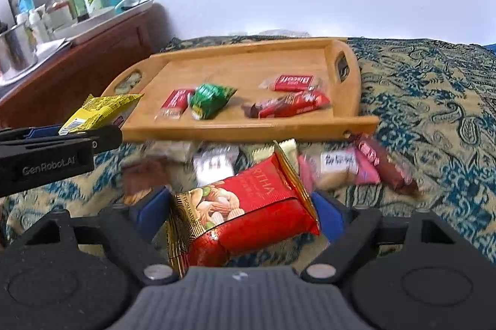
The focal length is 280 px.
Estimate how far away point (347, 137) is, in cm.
25.7
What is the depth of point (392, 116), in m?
0.285
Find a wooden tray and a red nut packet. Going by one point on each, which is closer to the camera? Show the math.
Wooden tray: pixel (241, 67), depth ≈ 43.9 cm
Red nut packet: pixel (259, 207), depth ≈ 12.3 cm
Comparison: 12.3 < 43.9
Answer: red nut packet
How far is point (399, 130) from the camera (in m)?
0.265
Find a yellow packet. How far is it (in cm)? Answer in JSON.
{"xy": [97, 111], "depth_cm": 20.6}
